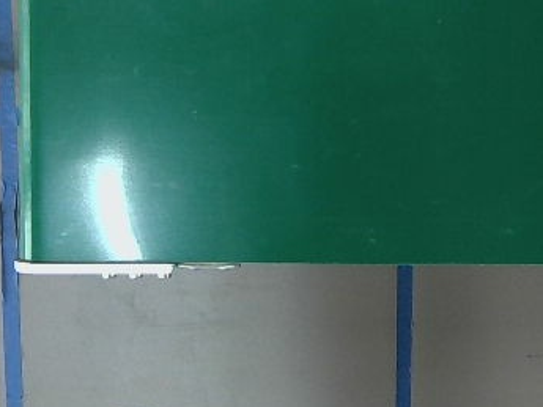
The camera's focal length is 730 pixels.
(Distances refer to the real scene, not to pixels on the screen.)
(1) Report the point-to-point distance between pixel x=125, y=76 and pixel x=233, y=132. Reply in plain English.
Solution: My estimate is 6.2 centimeters.
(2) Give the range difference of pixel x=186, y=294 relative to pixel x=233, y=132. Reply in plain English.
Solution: About 8.4 centimeters further away.
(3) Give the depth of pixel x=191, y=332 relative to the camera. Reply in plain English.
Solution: It's roughly 46.3 centimeters from the lens.
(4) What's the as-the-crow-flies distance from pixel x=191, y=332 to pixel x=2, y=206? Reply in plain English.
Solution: They're about 13.8 centimeters apart.
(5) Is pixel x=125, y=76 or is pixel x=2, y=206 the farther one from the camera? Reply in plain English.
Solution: Pixel x=2, y=206 is deeper.
